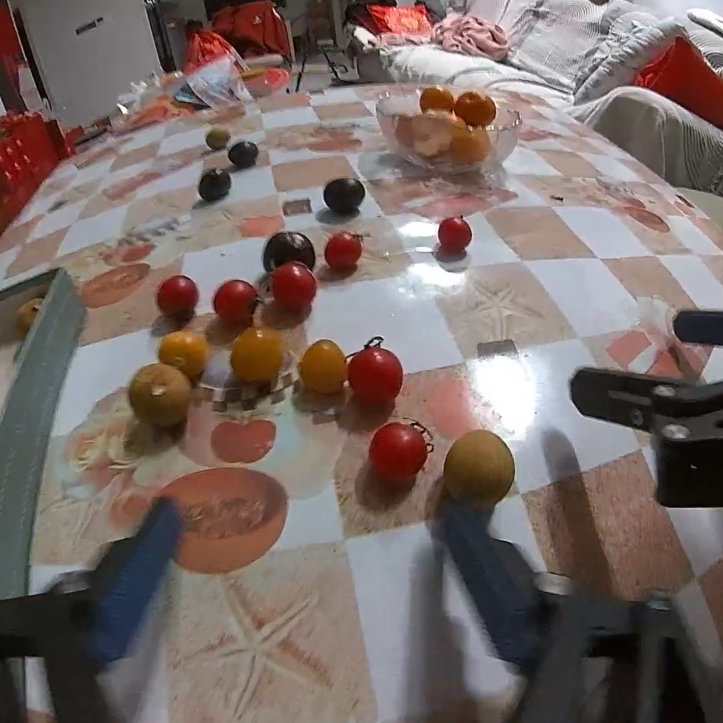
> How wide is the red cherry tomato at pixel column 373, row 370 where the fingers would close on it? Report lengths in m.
0.021 m
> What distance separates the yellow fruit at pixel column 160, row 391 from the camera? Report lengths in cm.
14.4 cm
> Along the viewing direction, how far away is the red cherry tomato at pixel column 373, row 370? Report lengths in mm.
144 mm
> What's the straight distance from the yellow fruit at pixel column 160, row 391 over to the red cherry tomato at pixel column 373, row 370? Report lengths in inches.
3.1 in
